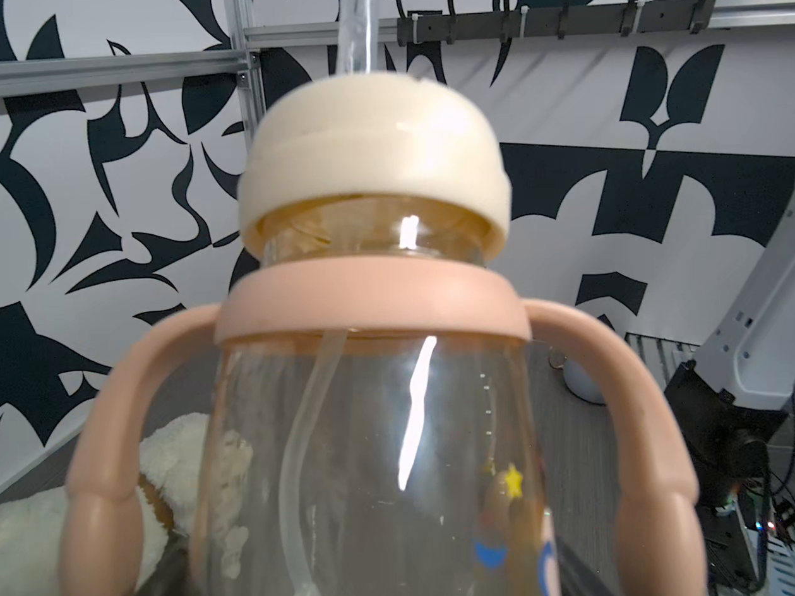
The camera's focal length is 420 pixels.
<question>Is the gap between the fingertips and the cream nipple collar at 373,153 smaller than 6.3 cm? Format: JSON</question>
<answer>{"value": false}</answer>
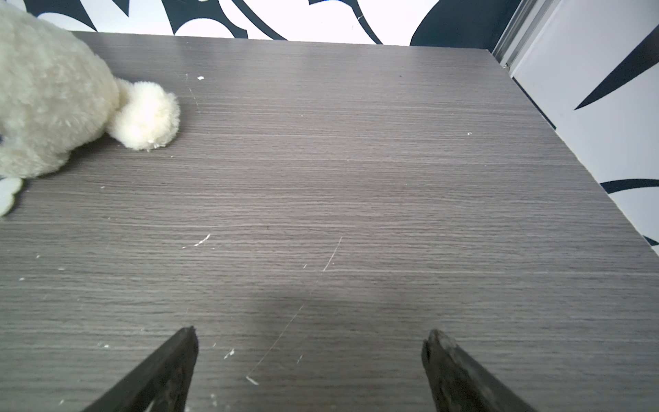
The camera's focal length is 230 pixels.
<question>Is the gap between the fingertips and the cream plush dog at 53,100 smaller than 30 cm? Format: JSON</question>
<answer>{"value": true}</answer>
